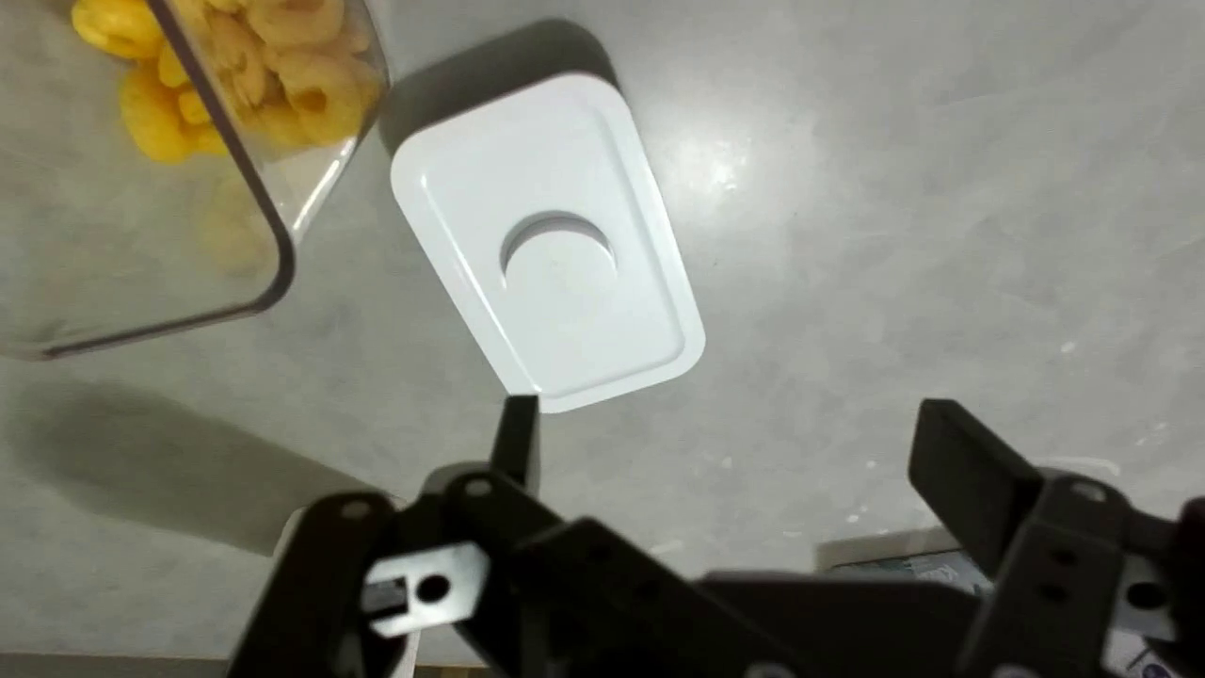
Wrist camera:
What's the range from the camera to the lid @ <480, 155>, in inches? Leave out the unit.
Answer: 11.2
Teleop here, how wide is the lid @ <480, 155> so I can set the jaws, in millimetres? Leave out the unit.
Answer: 105
